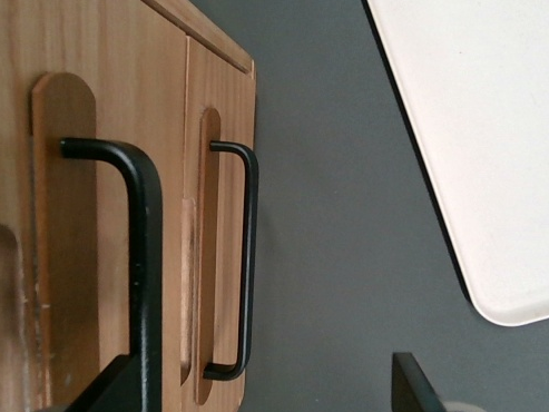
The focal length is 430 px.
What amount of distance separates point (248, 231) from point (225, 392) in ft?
0.556

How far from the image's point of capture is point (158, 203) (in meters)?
0.149

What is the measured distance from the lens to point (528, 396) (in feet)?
1.290

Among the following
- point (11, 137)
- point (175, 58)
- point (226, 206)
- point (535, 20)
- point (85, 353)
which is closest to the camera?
point (11, 137)

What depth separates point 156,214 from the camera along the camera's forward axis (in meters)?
0.147

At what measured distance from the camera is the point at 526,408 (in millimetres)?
395

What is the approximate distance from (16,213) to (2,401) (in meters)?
0.057

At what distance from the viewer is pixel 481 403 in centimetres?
40.3

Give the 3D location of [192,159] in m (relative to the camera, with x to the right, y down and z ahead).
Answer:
(-0.050, -0.028, 0.266)

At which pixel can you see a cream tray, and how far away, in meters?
(528, 114), 0.363 meters

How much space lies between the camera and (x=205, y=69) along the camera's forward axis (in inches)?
10.93

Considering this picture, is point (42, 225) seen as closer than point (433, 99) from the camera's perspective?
Yes

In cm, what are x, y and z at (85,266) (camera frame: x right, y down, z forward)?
(-7.0, 2.3, 16.0)

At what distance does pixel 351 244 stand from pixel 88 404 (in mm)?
325

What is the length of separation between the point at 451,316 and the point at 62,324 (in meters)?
0.353

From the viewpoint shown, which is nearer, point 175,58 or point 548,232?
point 175,58

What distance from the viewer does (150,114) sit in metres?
0.210

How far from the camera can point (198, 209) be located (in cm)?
28.1
